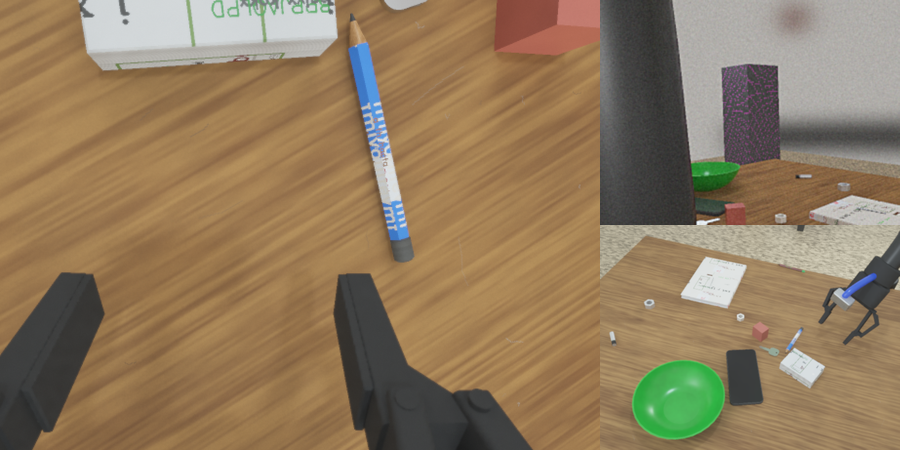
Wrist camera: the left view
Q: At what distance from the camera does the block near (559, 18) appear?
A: 6.5 in
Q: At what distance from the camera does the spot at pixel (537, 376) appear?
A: 8.9 in
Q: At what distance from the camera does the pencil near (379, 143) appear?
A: 7.1 in
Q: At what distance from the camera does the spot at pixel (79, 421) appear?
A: 6.8 in
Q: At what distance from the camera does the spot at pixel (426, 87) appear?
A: 7.6 in
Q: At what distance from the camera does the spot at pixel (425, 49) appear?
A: 7.5 in
